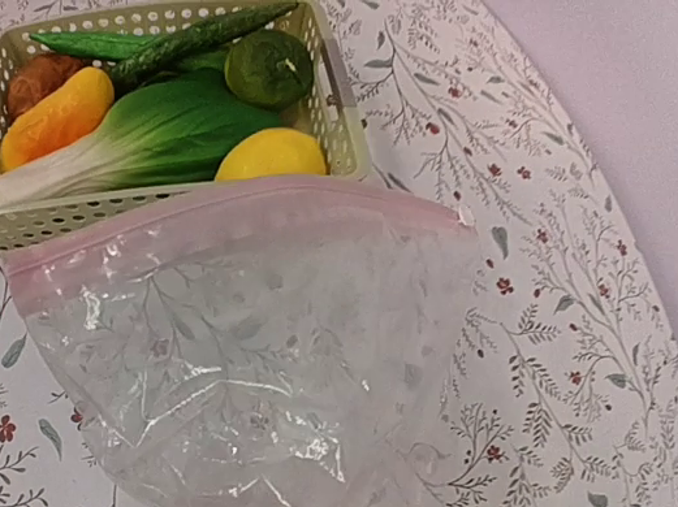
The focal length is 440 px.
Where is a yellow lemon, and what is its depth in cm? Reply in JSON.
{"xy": [276, 150], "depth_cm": 28.8}
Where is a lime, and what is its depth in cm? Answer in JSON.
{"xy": [268, 70], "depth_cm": 31.7}
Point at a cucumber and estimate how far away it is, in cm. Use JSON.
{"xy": [216, 31], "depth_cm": 31.0}
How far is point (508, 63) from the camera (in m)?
0.46
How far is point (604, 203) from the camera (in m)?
0.41
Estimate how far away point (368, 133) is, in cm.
38.4
